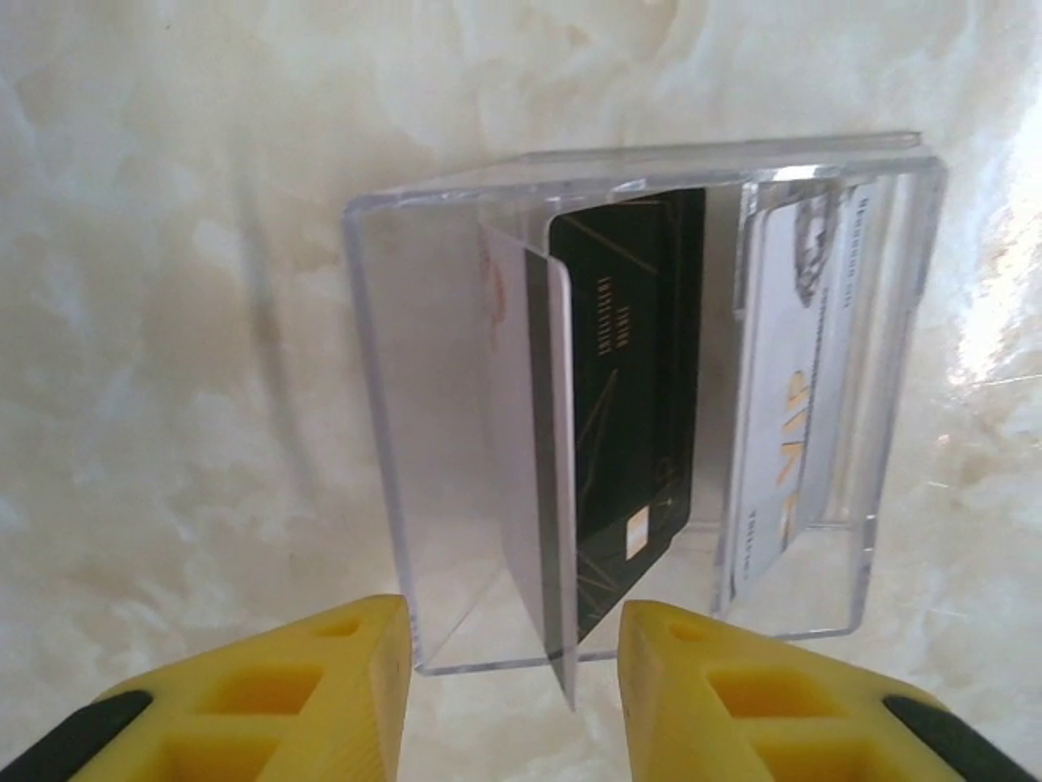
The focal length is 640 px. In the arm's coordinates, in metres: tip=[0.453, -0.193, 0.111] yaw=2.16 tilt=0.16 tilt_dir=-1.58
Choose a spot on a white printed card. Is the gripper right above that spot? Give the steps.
White printed card: at (798, 391)
Spot straight below the gripper: (536, 518)
Offset right in the image ≈ 0.054 m
Offset up in the image ≈ 0.017 m
Image right, in the arm's axes = (cos(yaw), sin(yaw)) = (cos(2.16), sin(2.16)) = (-0.556, 0.831)
Image up, in the arm's axes = (-sin(yaw), cos(yaw)) = (-0.831, -0.556)
Move = offset right × image right + offset up × image up = 0.054 × (-0.556, 0.831) + 0.017 × (-0.831, -0.556) = (-0.044, 0.035) m
Goal = tip + move = (0.453, -0.193) + (-0.044, 0.035) = (0.409, -0.158) m
Length of the move = √((-0.044)² + 0.035²) = 0.056 m
Lined up (within 0.02 m)? 0.056 ≥ 0.02, so no
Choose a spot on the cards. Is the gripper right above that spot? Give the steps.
Cards: at (639, 375)
Spot straight below the gripper: (536, 518)
Offset right in the image ≈ 0.019 m
Offset up in the image ≈ 0.019 m
Image right, in the arm's axes = (cos(yaw), sin(yaw)) = (cos(2.16), sin(2.16)) = (-0.556, 0.831)
Image up, in the arm's axes = (-sin(yaw), cos(yaw)) = (-0.831, -0.556)
Move = offset right × image right + offset up × image up = 0.019 × (-0.556, 0.831) + 0.019 × (-0.831, -0.556) = (-0.026, 0.005) m
Goal = tip + move = (0.453, -0.193) + (-0.026, 0.005) = (0.427, -0.188) m
Length of the move = √((-0.026)² + 0.005²) = 0.026 m
Lined up (within 0.02 m)? 0.026 ≥ 0.02, so no
